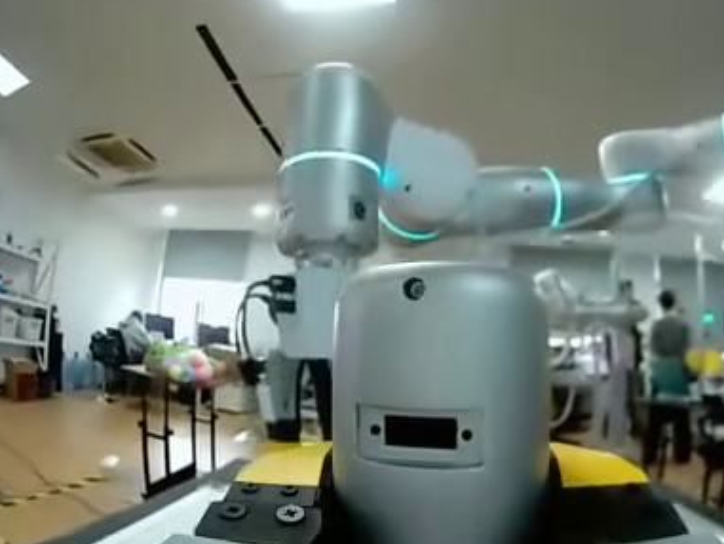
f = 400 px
What distance separates pixel (266, 177) from the camera?
4.14 m.
How long would a straight line from pixel (622, 97) to pixel (705, 282) be?
2.89 m.
Tell me the distance from the viewpoint to pixel (544, 253).
4.26 m.
Please report the distance between the lens and pixel (705, 282).
3.40 m.
Let me know the depth of pixel (700, 252).
3.49 m.
How far does the camera sit from pixel (702, 246)?
3.50 m.
